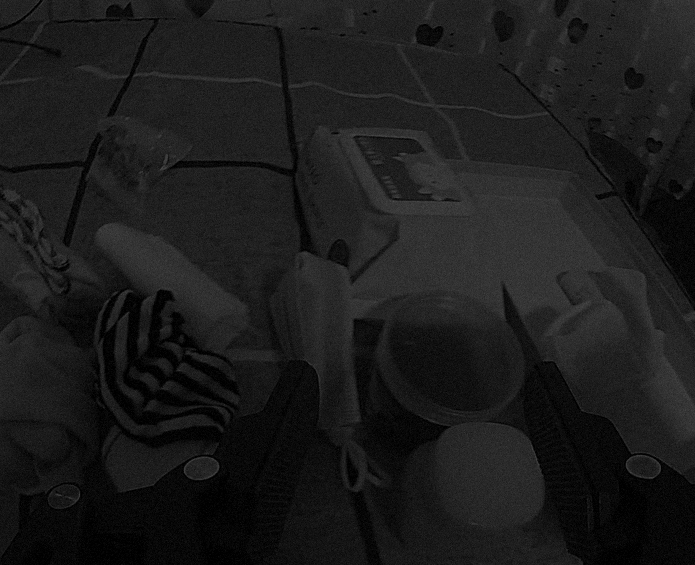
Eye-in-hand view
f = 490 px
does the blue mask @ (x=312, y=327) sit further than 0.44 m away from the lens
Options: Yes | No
No
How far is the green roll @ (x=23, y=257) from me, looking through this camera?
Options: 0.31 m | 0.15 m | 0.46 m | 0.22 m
0.22 m
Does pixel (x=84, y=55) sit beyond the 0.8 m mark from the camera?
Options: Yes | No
No
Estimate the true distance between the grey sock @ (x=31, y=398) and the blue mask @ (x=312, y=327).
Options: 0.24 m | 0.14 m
0.14 m
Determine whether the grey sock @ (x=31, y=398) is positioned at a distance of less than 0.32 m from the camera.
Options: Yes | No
Yes
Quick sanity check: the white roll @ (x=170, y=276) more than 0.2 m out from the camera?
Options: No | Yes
Yes
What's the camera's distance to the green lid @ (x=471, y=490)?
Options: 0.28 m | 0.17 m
0.17 m
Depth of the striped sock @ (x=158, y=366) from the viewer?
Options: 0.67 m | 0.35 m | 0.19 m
0.19 m
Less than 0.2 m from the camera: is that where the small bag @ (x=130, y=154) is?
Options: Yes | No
No
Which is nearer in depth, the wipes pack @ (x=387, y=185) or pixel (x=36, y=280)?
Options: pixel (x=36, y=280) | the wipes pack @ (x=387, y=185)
pixel (x=36, y=280)
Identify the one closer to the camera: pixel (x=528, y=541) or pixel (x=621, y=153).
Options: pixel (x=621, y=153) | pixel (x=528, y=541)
pixel (x=528, y=541)
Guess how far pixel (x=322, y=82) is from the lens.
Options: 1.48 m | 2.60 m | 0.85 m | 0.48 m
0.48 m
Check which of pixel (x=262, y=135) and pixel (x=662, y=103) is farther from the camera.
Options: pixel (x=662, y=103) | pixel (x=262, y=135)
pixel (x=662, y=103)
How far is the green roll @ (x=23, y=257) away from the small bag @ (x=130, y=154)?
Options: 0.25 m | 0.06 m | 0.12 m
0.12 m
